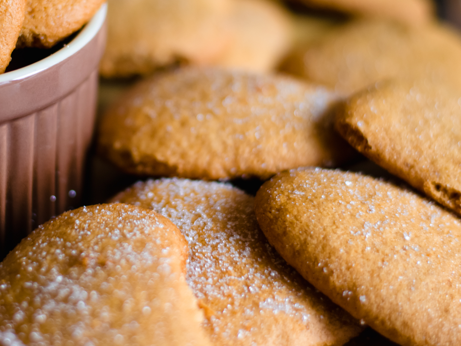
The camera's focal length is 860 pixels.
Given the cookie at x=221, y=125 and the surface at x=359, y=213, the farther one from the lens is the cookie at x=221, y=125.
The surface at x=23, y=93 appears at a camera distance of 210 mm.
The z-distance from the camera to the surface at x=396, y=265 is 206 mm.
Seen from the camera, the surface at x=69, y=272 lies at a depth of 202 mm.
